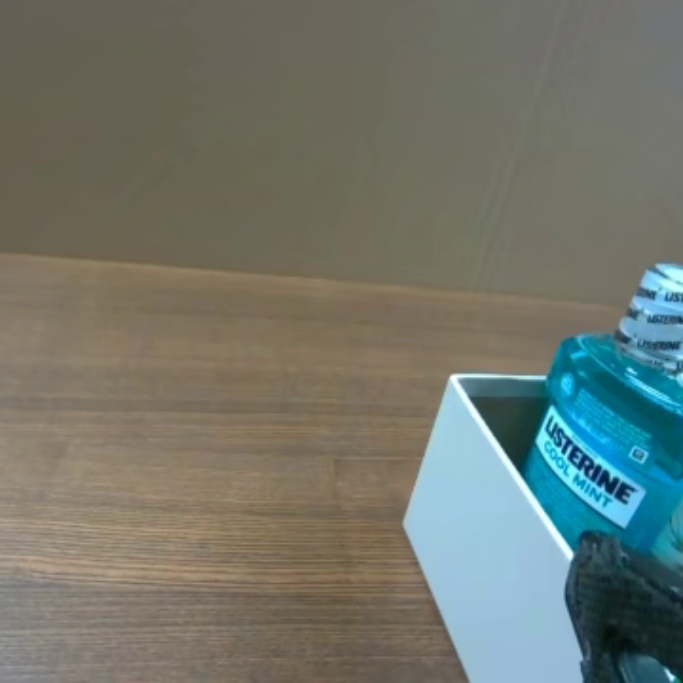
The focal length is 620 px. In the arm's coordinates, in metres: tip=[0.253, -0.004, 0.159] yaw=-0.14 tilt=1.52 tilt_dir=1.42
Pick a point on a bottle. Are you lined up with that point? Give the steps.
Bottle: at (617, 456)
Where the gripper would land if lowered straight down: below the image
Error right in the image ≈ 0.149 m
Error up in the image ≈ 0.127 m
Image right, in the arm's axes = (cos(yaw), sin(yaw)) = (cos(-0.14), sin(-0.14)) = (0.990, -0.140)
Image up, in the arm's axes = (-sin(yaw), cos(yaw)) = (0.140, 0.990)
Move = error right × image right + error up × image up = 0.149 × (0.990, -0.140) + 0.127 × (0.140, 0.990) = (0.165, 0.105) m
Goal = tip + move = (0.253, -0.004) + (0.165, 0.105) = (0.418, 0.101) m
Length of the move = √(0.165² + 0.105²) = 0.196 m
Lined up (within 0.02 m)? 0.196 ≥ 0.02, so no
